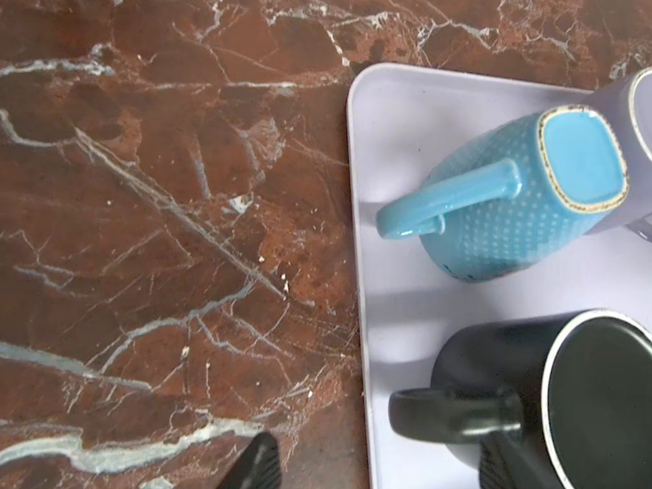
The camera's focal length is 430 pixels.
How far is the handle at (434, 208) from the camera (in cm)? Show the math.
Real span ≈ 7.8 cm
Opposite edges: (379, 233), (519, 171)
Apparent span = √((519 − 379)² + (233 − 171)²) = 153 px
Depth = focal length × real span / apparent span = 430 × 7.8 / 153 = 21.9 cm
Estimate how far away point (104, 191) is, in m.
0.23
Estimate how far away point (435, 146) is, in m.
0.30
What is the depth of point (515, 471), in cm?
7.9
